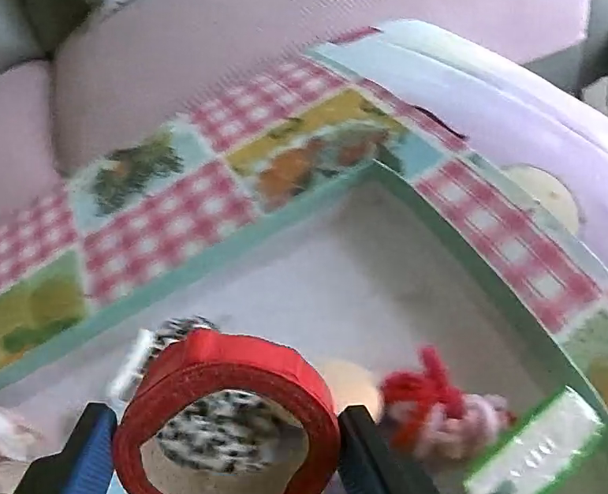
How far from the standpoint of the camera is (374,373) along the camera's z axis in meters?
0.22

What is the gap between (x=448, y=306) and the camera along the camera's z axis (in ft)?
0.75

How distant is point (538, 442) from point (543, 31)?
0.66m

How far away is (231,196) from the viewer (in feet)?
1.07

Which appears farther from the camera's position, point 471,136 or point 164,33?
point 164,33

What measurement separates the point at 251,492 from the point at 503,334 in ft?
0.47

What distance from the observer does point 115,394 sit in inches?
8.01

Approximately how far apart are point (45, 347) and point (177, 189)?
154 millimetres

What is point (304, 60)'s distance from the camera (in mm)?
423

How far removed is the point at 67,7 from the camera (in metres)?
0.78

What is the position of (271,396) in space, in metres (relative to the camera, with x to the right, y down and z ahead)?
(-0.007, 0.033, 0.105)

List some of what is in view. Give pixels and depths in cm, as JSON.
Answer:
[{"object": "green-white packet", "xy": [536, 456], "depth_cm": 12.2}, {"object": "red yarn doll", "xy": [426, 393], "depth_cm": 18.3}, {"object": "teal-rimmed box", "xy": [181, 282], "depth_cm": 25.9}, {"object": "red tape roll", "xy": [225, 361], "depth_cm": 10.3}]

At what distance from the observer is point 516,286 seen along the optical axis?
229mm

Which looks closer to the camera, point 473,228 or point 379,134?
point 473,228

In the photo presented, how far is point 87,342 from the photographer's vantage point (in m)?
0.25

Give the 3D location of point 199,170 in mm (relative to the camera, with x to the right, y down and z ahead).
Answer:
(-77, -57, 354)

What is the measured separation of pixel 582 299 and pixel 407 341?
94 mm

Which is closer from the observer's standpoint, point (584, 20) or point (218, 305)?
point (218, 305)
